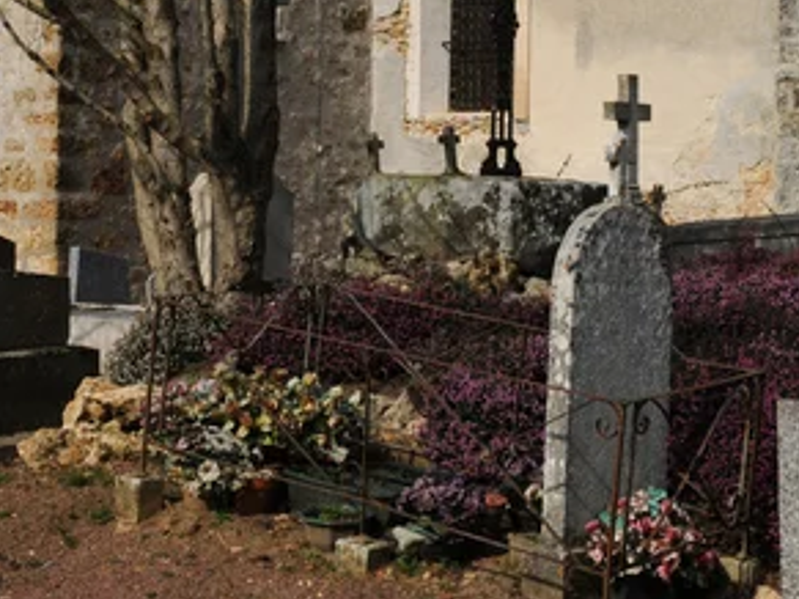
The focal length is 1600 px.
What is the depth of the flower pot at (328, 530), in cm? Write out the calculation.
Edge pixels: (299, 522), (359, 522)
True size: about 26.3 cm
Size in the image = 359 - 299 = 60 px
Depth = focal length * true size / size in the image = 1600 * 26.3 / 60 = 701.3 cm
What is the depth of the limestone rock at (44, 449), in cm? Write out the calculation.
Edge pixels: (17, 449), (65, 449)
True size: about 25.9 cm
Size in the image = 65 - 17 = 48 px
Depth = focal length * true size / size in the image = 1600 * 25.9 / 48 = 863.3 cm
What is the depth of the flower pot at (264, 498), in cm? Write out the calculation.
Edge pixels: (234, 497), (287, 496)
True size: about 24.7 cm
Size in the image = sqrt((287 - 234)^2 + (497 - 496)^2) = 53 px
Depth = focal length * true size / size in the image = 1600 * 24.7 / 53 = 745.7 cm
